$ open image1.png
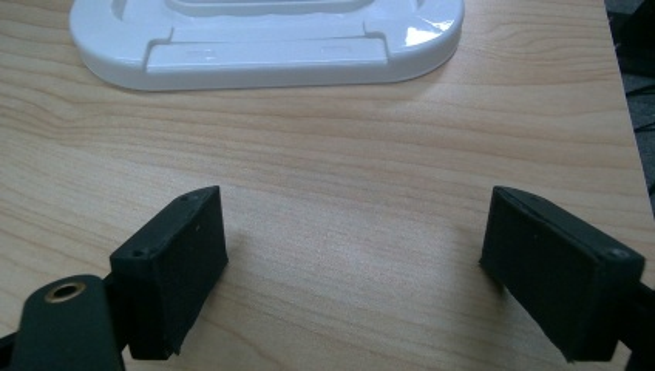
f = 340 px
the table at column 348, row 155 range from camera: 120 mm
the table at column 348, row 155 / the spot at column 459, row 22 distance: 75 mm
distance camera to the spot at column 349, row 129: 126 mm
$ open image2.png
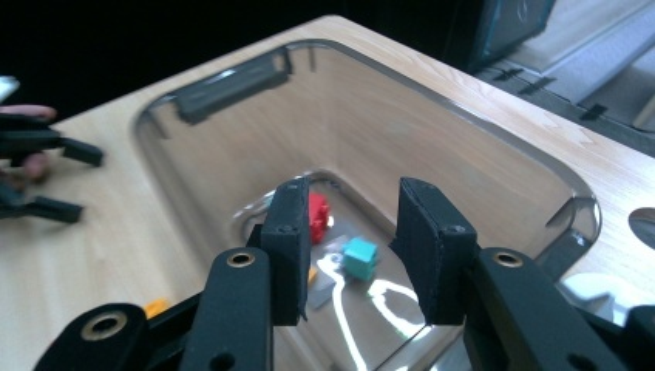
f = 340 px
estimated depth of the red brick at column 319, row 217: 276 mm
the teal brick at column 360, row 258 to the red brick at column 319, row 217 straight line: 55 mm
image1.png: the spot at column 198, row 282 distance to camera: 70 mm
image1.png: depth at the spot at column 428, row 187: 114 mm
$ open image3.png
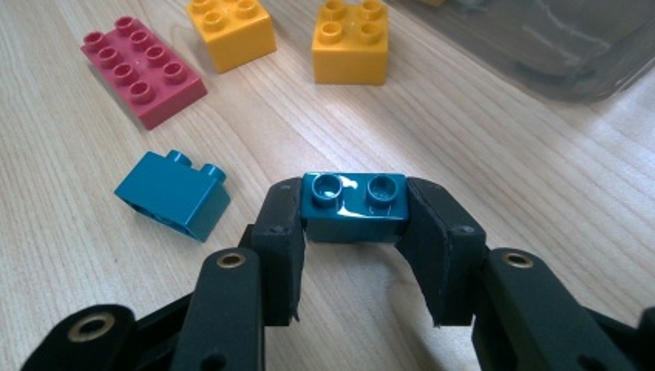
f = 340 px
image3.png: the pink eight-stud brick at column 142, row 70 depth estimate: 151 mm
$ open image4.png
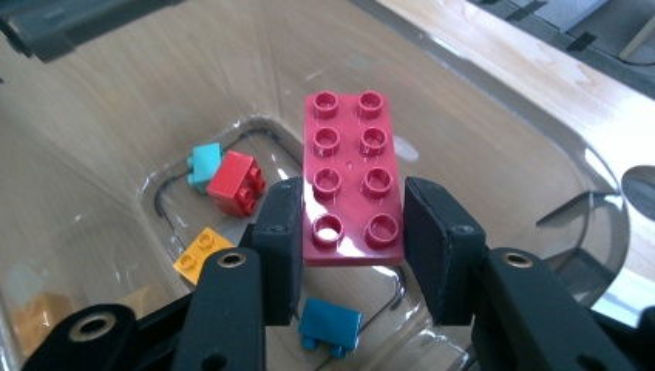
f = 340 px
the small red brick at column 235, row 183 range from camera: 207 mm
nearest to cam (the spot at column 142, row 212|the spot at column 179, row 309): the spot at column 179, row 309
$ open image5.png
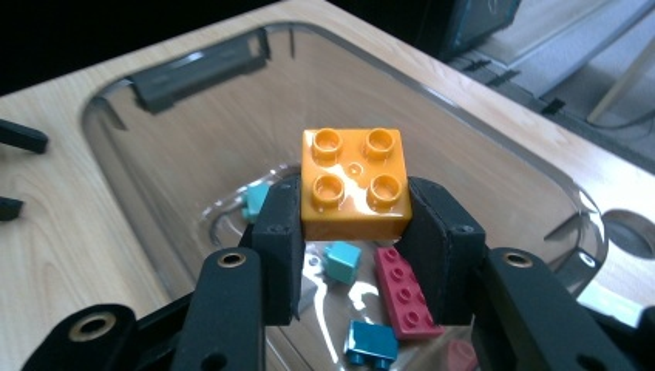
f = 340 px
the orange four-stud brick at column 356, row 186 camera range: 99 mm
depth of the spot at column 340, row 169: 104 mm
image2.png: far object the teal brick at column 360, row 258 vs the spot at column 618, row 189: the spot at column 618, row 189
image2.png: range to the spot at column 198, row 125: 252 mm
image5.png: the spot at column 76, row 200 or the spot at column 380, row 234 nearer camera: the spot at column 380, row 234
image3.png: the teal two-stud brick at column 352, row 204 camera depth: 89 mm
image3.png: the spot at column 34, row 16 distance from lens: 195 mm
